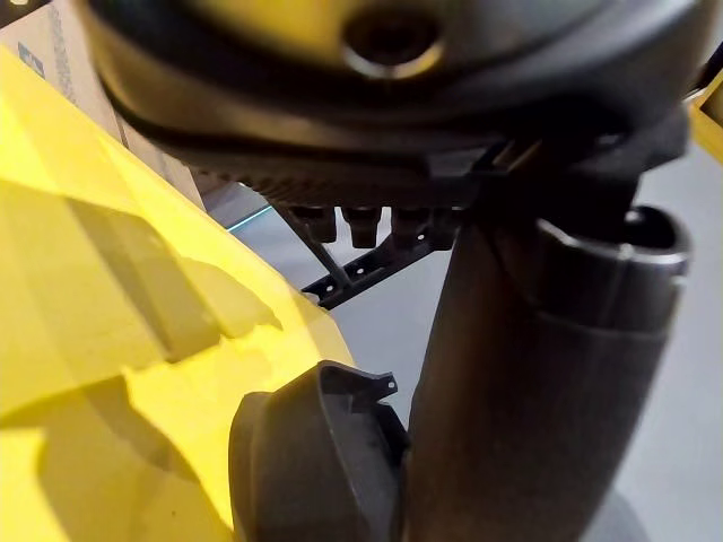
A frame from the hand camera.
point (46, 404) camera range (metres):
0.09
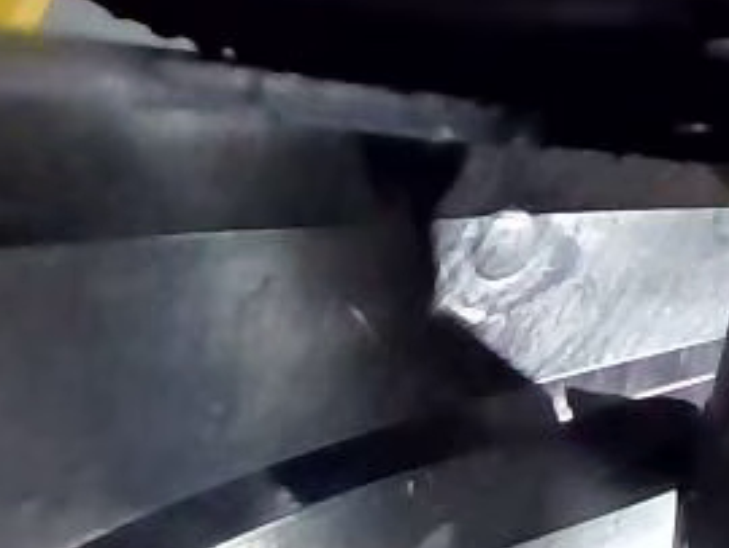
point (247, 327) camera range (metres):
0.07
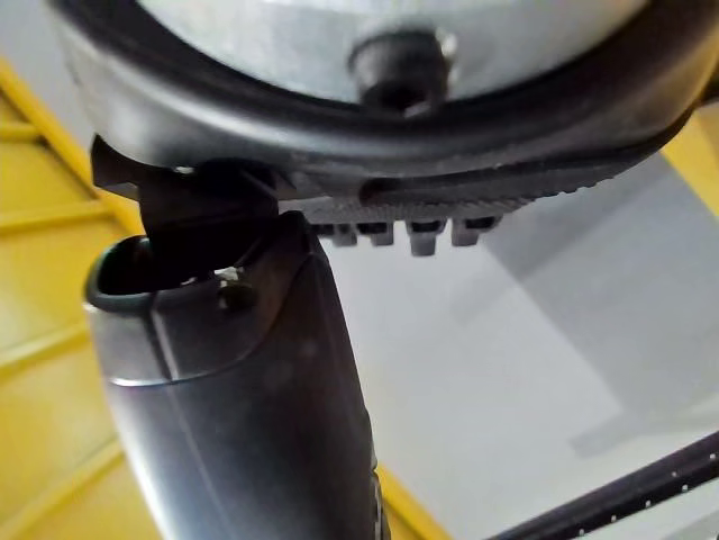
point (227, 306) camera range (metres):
0.06
